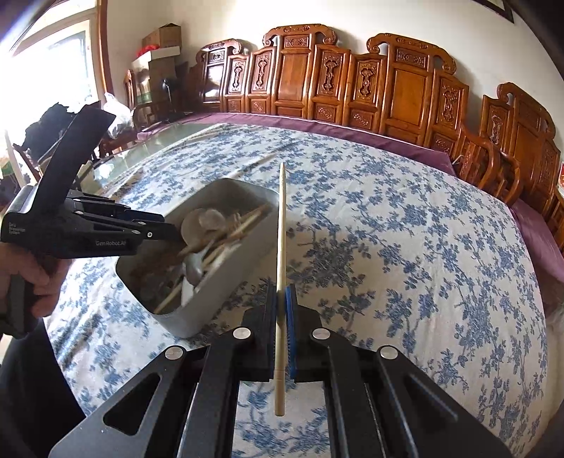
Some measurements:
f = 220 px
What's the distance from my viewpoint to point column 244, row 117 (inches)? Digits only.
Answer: 48.5
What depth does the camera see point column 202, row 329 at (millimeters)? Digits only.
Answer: 202
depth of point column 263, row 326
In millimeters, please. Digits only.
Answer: 87
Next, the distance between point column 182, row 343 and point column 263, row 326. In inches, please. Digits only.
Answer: 6.1
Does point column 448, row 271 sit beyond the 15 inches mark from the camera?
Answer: No.
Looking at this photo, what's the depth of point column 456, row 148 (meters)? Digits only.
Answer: 0.789
